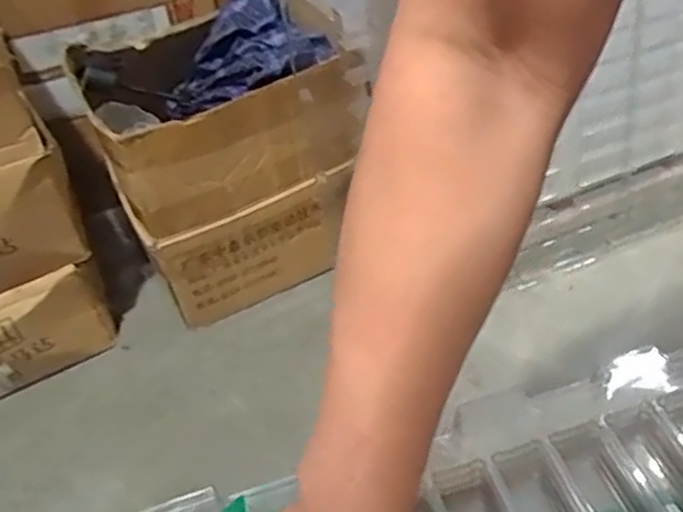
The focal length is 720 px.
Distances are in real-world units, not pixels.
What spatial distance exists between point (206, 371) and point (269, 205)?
0.23 metres

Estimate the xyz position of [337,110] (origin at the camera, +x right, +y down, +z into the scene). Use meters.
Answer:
(-0.005, -0.182, 0.907)

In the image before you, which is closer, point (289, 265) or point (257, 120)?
point (257, 120)

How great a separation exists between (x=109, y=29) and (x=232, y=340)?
46.6 cm

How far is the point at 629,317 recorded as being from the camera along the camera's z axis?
94.2 cm

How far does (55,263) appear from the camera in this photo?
87.3cm

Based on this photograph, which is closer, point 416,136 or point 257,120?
point 416,136

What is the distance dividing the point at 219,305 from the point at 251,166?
210mm

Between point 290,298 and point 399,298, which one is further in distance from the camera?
point 290,298

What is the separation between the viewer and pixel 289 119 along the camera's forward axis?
0.88 metres

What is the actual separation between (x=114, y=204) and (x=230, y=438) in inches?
19.85

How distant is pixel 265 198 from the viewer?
91.7cm

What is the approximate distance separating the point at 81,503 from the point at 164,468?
0.302 ft

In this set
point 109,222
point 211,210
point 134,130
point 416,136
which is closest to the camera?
point 416,136

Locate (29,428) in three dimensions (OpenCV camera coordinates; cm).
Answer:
(-37.3, 20.7, 92.2)

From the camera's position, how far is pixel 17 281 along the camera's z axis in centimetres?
85.6

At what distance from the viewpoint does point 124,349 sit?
0.99 metres

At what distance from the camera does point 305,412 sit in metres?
0.88

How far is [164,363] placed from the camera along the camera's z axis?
38.16 inches

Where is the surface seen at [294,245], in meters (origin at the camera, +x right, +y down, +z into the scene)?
(-0.062, -0.014, 0.982)

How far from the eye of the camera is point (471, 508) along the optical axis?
442 mm

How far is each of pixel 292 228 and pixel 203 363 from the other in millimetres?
207

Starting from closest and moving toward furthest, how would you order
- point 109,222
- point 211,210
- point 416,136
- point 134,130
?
point 416,136 < point 134,130 < point 211,210 < point 109,222
